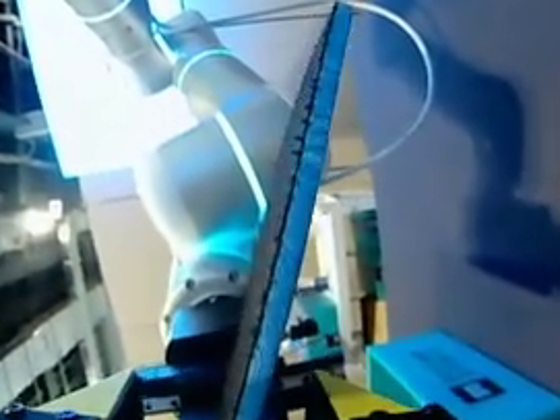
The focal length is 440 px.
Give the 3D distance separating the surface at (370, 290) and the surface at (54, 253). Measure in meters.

4.93

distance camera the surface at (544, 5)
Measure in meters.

0.35

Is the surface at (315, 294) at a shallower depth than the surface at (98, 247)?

yes

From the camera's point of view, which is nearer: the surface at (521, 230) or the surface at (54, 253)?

surface at (521, 230)

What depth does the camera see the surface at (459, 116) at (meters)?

0.58

